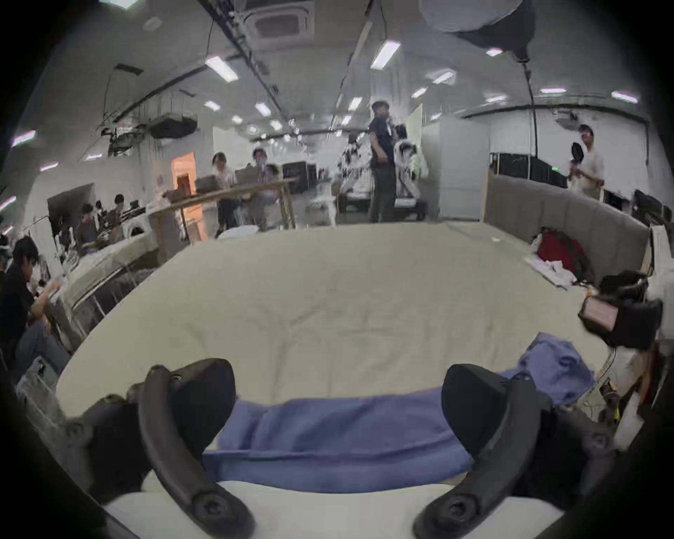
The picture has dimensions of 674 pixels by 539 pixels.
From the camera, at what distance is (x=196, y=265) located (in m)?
0.745

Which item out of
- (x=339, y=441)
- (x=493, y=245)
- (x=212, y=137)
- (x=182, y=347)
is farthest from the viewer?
(x=212, y=137)

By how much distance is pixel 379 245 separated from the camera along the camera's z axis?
0.809 metres

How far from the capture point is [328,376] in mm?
298

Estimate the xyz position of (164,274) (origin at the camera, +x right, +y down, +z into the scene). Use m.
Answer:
(-0.783, 0.022, 0.682)

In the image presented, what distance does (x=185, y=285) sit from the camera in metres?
0.591

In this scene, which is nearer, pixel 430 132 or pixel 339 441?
pixel 339 441

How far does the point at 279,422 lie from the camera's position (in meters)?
0.220

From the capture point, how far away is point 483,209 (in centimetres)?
113.7

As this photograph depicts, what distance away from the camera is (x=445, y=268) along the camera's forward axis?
59.9 centimetres

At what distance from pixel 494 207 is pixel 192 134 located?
26.313 ft

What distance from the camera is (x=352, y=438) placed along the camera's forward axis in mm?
199

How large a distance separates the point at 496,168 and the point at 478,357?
504.6 cm

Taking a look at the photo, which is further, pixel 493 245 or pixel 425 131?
pixel 425 131

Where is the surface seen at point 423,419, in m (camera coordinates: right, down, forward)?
(0.119, 0.208, 0.210)

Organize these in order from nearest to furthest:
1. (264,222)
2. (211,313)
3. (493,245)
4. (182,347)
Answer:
(182,347) → (211,313) → (493,245) → (264,222)

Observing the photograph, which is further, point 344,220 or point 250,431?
point 344,220

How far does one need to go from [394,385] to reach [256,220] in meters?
2.521

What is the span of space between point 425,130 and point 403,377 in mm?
4047

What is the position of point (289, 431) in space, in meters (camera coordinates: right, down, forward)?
(-0.065, 0.219, 0.208)

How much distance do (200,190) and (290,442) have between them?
7.884 feet

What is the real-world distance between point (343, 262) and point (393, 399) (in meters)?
0.491

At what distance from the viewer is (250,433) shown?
20.1 centimetres
